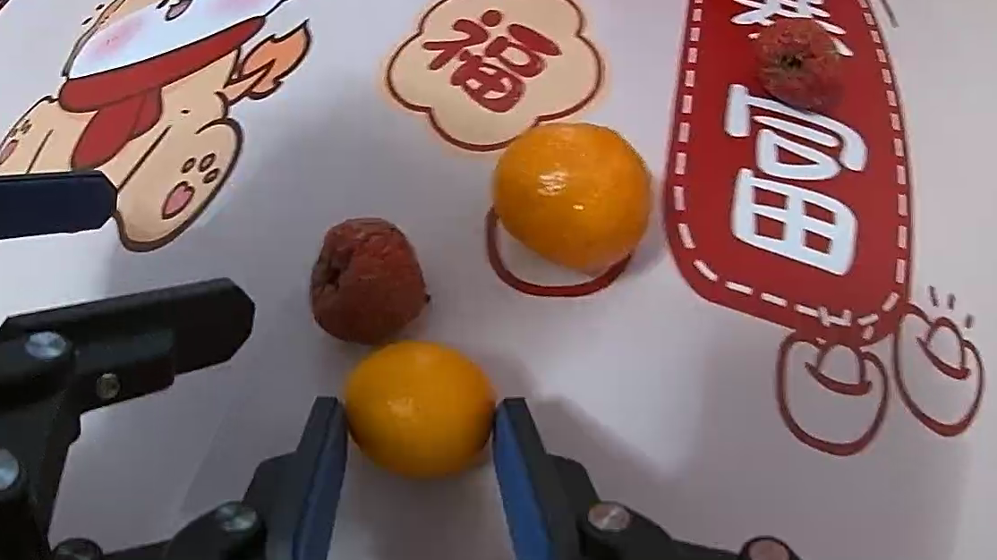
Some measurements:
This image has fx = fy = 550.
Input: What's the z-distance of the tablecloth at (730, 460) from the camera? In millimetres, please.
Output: 115
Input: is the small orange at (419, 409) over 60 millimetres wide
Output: Nope
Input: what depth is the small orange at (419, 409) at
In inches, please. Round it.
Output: 4
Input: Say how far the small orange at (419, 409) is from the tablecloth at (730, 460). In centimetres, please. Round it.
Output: 8
